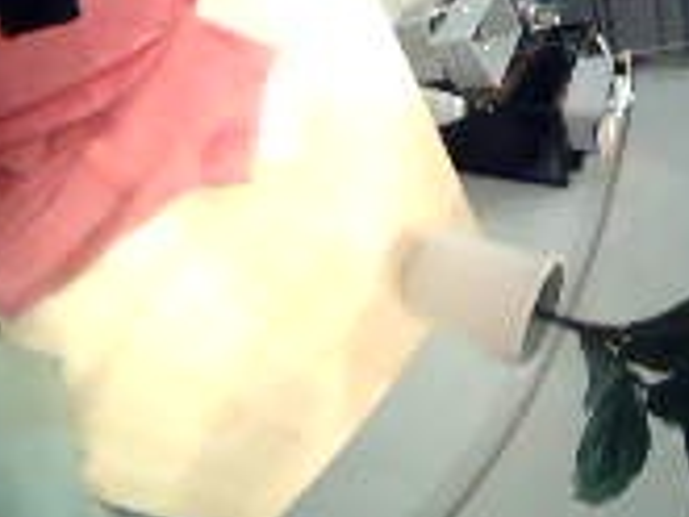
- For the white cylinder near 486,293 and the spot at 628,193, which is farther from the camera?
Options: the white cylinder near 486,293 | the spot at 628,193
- the spot at 628,193
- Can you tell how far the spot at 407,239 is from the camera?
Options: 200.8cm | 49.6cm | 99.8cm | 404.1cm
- 49.6cm
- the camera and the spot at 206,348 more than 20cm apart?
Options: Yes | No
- Yes
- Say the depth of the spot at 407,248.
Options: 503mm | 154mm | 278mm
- 503mm
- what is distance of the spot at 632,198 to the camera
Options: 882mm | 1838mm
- 882mm
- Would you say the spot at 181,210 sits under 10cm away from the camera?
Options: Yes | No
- No
